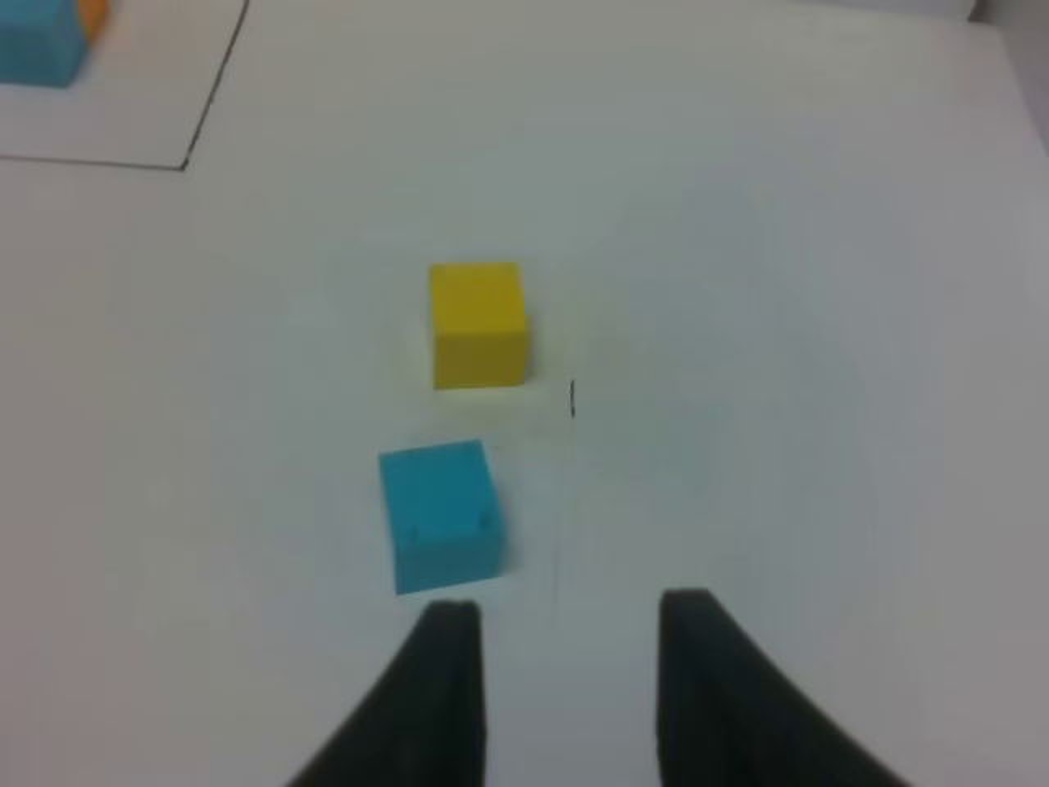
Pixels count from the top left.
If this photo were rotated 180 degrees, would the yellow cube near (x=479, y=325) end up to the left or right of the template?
left
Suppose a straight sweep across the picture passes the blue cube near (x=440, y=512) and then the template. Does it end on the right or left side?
left
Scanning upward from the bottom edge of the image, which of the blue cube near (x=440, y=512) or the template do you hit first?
the blue cube
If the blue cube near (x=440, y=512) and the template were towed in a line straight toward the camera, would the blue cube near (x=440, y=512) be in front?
yes
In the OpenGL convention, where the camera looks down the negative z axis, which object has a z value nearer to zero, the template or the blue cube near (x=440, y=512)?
the blue cube
